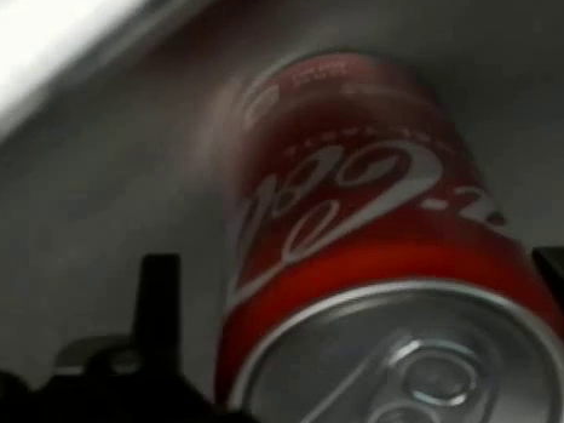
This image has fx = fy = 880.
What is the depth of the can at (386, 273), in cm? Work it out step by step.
True size: about 4.7 cm
Edges: (235, 273), (537, 273)
Size in pixels = 537 - 235 = 302 px
Distance = focal length * true size / size in pixels = 880 * 4.7 / 302 = 13.7 cm
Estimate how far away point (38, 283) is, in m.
0.249
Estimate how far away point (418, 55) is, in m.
0.217
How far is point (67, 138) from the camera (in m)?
0.230
